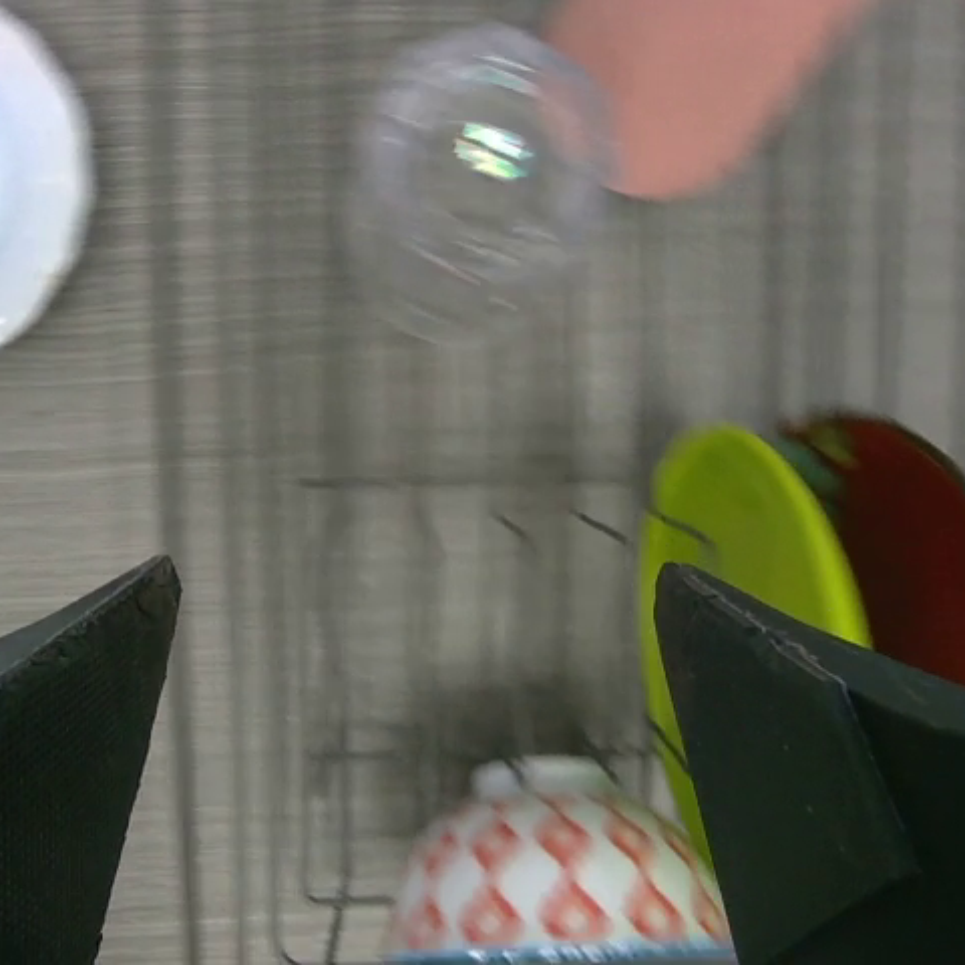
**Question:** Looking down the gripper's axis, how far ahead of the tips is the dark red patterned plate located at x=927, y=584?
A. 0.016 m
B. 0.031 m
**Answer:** B

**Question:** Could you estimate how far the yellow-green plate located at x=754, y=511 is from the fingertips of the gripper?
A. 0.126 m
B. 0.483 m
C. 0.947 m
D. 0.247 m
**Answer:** A

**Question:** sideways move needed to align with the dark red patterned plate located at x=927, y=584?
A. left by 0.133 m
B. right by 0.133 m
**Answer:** B

